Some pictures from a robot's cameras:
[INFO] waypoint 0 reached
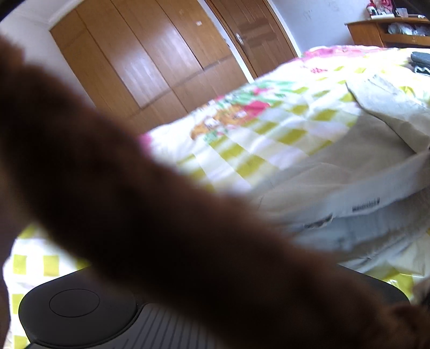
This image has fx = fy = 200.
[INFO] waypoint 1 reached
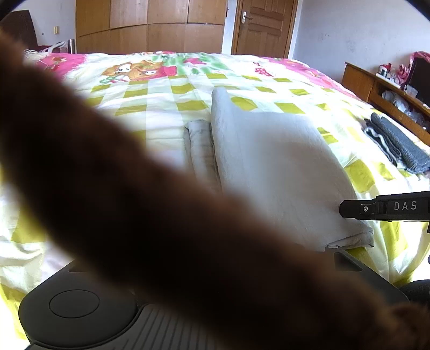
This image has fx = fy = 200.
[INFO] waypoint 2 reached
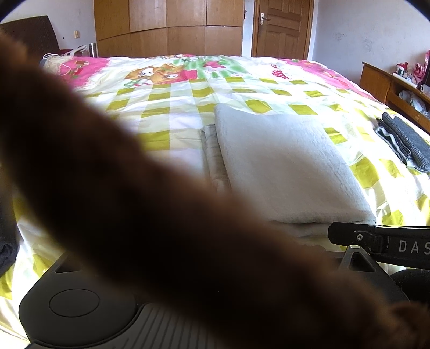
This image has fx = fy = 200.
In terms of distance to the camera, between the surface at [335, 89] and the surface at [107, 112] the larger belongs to the surface at [335, 89].
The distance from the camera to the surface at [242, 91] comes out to 0.48 m.
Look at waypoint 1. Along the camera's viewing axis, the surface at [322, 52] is 1.95 m out.
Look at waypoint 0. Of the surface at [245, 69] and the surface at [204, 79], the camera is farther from the surface at [245, 69].
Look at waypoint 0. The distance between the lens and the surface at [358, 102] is 0.35 m.
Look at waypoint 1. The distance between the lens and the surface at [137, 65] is 0.65 m.
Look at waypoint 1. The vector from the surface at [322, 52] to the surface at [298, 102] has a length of 2.50 m.
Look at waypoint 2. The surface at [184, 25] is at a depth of 1.65 m.
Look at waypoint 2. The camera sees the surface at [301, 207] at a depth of 0.18 m.
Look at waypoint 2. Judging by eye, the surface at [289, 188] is 0.20 m from the camera.
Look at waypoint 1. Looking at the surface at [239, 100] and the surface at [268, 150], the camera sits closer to the surface at [268, 150].
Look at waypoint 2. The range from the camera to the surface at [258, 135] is 0.26 m.
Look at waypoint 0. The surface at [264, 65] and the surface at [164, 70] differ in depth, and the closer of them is the surface at [164, 70].
